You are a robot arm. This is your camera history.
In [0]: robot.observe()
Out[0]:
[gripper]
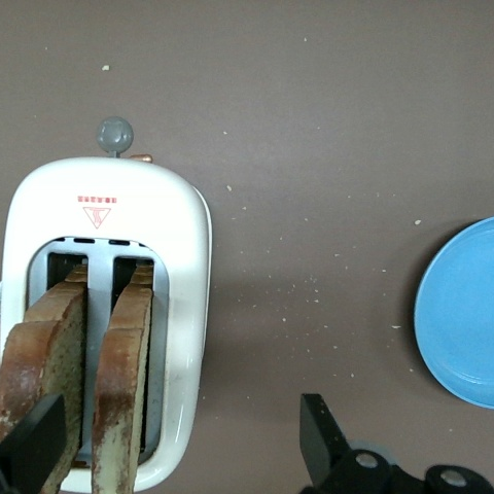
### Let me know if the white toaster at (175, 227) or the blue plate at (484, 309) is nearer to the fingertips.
the white toaster

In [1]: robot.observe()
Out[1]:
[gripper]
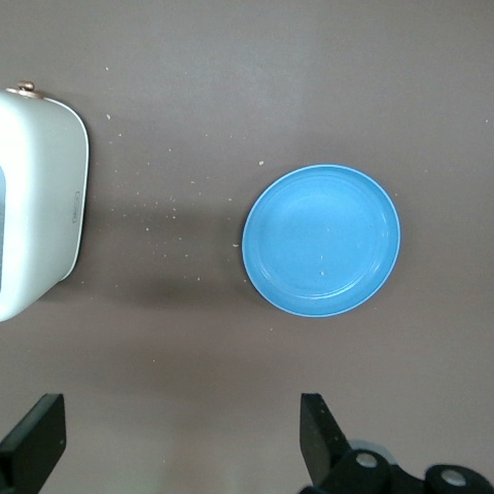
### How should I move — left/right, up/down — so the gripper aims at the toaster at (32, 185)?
left 149 millimetres and up 104 millimetres

